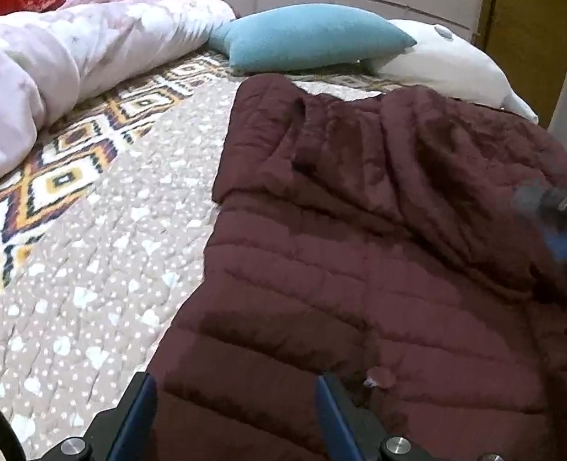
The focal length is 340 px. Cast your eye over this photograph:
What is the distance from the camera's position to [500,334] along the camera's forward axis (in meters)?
0.189

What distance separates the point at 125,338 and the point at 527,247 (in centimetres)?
26.4

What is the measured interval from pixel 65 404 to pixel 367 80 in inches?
32.85

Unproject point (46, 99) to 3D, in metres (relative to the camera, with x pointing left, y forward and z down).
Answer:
(0.332, 0.383, -0.213)

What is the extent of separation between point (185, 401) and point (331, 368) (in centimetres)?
7.4

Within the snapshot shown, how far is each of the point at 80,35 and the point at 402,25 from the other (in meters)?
0.720

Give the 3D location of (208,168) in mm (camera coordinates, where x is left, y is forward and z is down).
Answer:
(75, 338, -65)

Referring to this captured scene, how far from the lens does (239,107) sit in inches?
12.82

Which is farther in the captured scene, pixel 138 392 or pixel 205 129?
pixel 205 129

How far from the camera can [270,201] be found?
24.5 cm

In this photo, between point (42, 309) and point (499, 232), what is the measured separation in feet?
1.029

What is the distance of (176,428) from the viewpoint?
11.7cm

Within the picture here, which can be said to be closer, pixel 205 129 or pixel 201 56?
pixel 205 129

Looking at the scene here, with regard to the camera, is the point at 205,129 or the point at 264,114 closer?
the point at 264,114

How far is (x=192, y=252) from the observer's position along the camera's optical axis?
23.8 cm

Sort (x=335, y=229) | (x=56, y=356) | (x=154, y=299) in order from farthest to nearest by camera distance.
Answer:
(x=335, y=229) → (x=154, y=299) → (x=56, y=356)

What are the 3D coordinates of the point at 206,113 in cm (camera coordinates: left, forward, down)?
(10.4, 46.0, -17.1)

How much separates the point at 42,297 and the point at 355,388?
21.2 centimetres

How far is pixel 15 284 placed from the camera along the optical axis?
195mm

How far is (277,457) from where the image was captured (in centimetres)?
11.8

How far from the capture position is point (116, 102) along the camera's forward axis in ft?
1.752

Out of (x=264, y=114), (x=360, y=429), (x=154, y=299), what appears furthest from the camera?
(x=264, y=114)

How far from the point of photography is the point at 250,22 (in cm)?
67.5
